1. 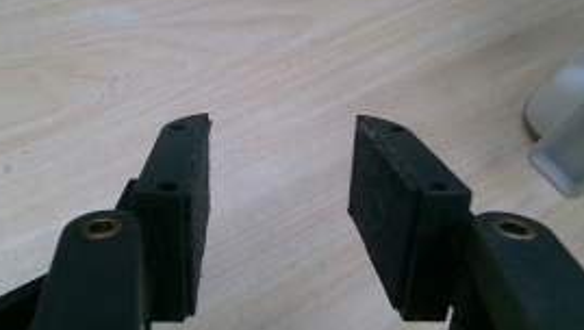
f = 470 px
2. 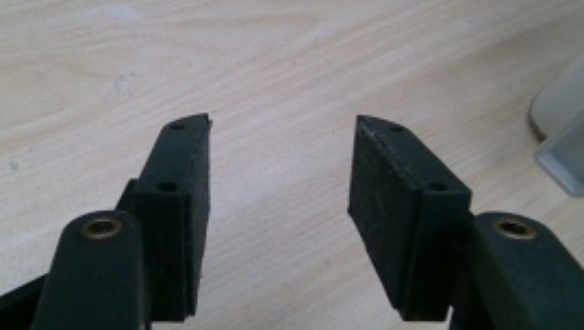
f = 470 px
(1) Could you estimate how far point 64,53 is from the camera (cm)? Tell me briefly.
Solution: Maybe 18.3 cm.
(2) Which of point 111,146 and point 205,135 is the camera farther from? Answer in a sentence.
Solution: My answer is point 111,146.
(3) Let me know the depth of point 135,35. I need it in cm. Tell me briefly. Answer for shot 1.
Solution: 19.9 cm or so.
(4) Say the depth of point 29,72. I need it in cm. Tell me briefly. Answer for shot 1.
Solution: Around 17.5 cm.
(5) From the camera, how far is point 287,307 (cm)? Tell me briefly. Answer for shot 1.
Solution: Looks like 14.9 cm.
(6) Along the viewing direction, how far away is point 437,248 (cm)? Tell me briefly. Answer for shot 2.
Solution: 8.5 cm.
